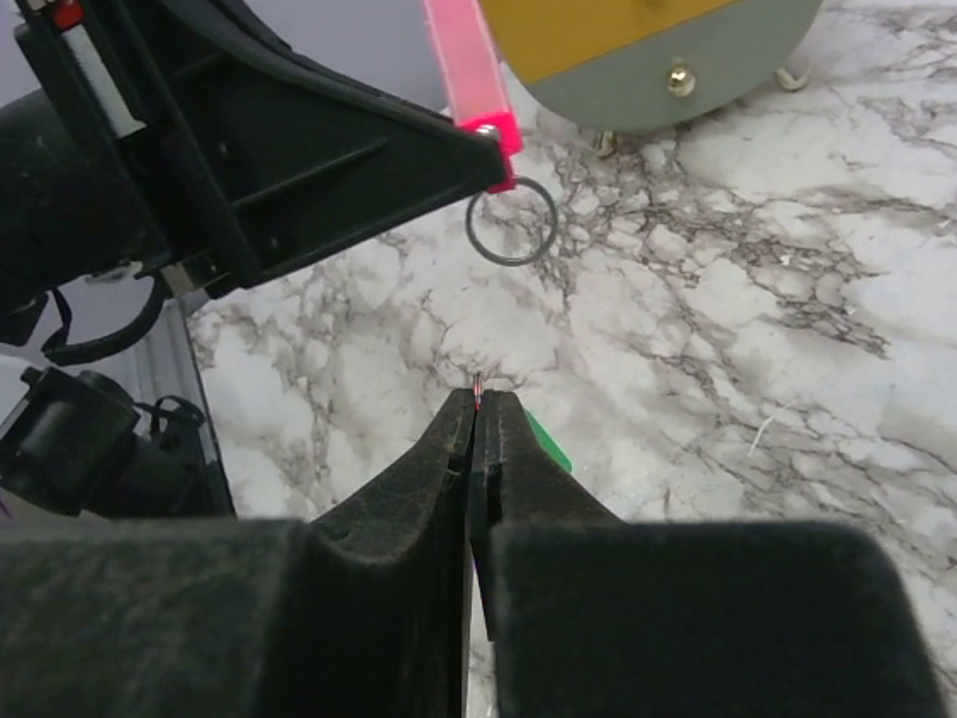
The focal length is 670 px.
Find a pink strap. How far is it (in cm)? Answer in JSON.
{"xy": [469, 68], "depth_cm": 20.8}
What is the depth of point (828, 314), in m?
0.378
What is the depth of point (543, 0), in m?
0.447
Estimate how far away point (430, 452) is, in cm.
10.5
